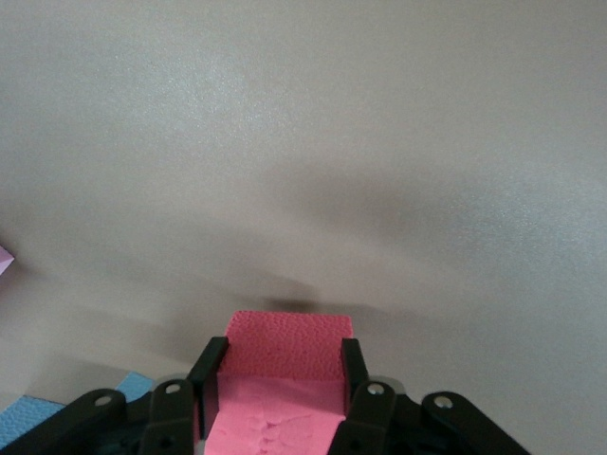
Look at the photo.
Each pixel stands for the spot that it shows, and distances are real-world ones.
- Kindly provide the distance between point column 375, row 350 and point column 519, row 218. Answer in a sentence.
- The direct distance between point column 375, row 350 and point column 519, row 218 works out to 11.4 cm.
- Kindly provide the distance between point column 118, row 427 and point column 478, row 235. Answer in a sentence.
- The direct distance between point column 118, row 427 and point column 478, row 235 works out to 19.2 cm.
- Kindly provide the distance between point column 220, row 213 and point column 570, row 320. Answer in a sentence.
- The direct distance between point column 220, row 213 and point column 570, row 320 works out to 21.6 cm.
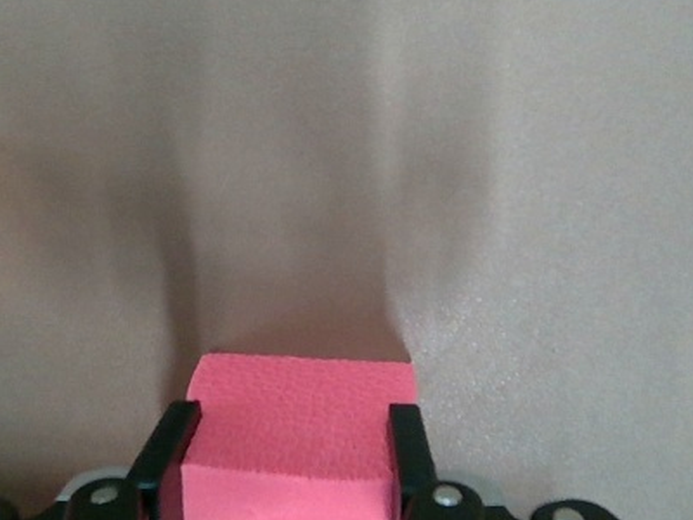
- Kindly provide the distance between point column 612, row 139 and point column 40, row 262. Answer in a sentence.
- The direct distance between point column 612, row 139 and point column 40, row 262 works out to 16.0 cm.
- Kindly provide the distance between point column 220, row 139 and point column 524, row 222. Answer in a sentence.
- The direct distance between point column 220, row 139 and point column 524, row 222 works out to 8.4 cm.
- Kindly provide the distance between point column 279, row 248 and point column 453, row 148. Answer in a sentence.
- The direct distance between point column 279, row 248 and point column 453, row 148 works out to 5.4 cm.
